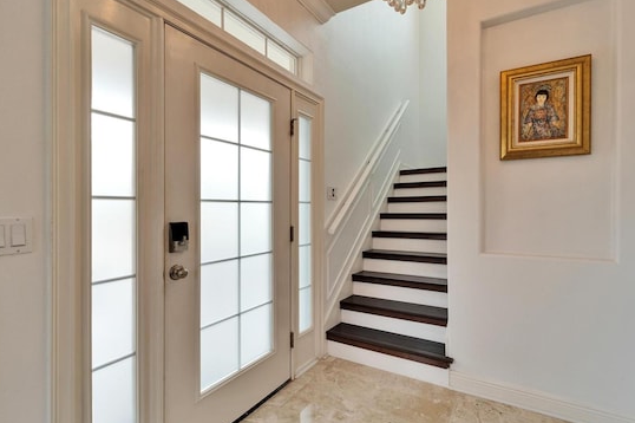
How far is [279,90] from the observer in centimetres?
216

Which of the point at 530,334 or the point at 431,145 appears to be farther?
the point at 431,145

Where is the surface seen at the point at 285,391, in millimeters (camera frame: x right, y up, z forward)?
(-210, -1202, 2195)

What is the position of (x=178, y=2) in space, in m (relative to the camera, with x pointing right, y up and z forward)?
(-0.64, 0.97, 1.52)

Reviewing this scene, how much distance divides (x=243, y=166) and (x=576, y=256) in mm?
2070

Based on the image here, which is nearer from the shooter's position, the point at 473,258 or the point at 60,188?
the point at 60,188

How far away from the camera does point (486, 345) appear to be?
82.7 inches

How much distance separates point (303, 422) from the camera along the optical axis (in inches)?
73.9

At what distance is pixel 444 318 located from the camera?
2340 mm

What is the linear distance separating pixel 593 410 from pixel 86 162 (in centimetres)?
282

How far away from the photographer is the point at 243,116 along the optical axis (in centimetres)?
194

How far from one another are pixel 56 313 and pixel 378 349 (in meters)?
1.97

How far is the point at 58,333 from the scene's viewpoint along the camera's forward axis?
46.2 inches

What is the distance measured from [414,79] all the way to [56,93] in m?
4.67

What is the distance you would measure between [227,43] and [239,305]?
1.47m

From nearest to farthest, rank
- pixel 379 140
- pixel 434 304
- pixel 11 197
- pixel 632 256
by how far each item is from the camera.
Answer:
1. pixel 11 197
2. pixel 632 256
3. pixel 434 304
4. pixel 379 140

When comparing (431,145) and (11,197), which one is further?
(431,145)

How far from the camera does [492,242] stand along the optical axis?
213 cm

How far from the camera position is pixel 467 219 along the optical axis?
2150mm

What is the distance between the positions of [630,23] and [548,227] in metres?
1.20

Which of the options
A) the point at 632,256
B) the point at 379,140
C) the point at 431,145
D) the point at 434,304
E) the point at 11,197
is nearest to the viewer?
the point at 11,197

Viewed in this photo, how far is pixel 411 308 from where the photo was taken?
2569mm

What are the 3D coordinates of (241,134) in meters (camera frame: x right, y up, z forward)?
(-0.44, 0.46, 1.93)
